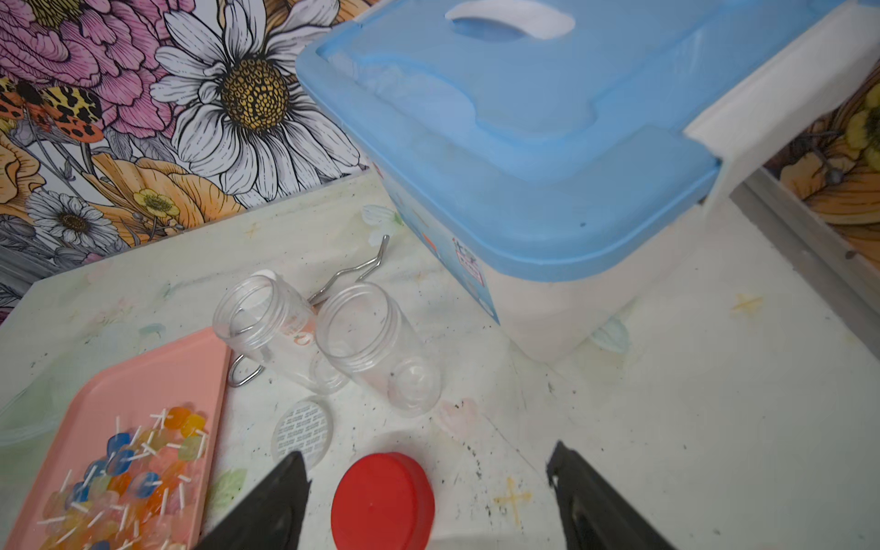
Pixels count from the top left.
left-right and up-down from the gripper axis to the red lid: Left by 1.4 in; down by 5.2 in
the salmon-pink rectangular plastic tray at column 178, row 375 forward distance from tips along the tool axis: 8.6 in
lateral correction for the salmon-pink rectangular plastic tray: Left by 11.9 in
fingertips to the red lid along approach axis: 2.6 in
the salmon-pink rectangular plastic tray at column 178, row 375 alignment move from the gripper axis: Left by 11.9 in; down by 6.4 in
